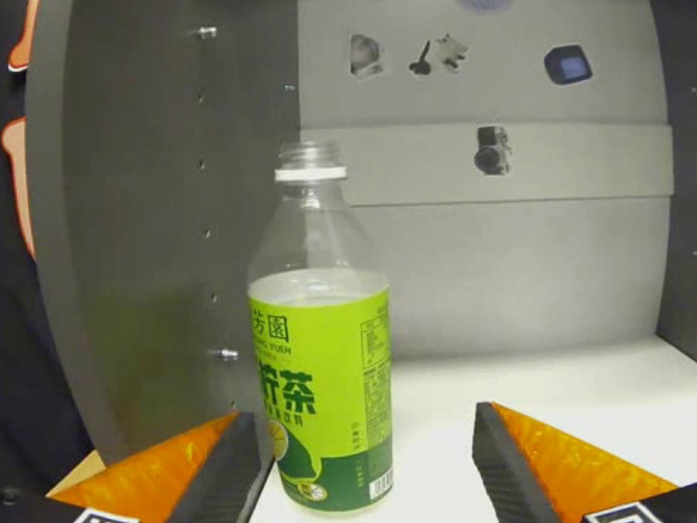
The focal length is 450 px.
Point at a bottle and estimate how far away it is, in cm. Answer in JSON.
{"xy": [316, 283], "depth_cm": 17.4}
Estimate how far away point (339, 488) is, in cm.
18.5
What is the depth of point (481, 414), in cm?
14.0
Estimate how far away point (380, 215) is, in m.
0.389
